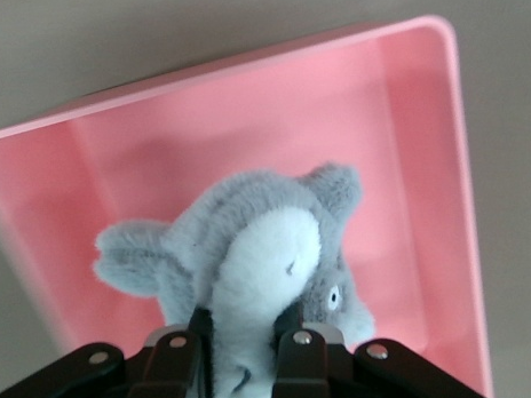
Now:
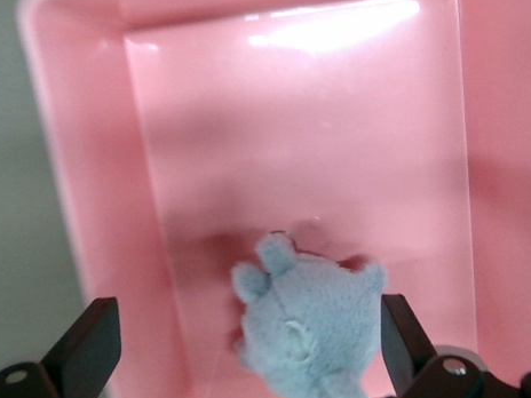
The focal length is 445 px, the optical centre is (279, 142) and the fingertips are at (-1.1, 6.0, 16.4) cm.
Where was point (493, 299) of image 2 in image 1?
[429, 284]
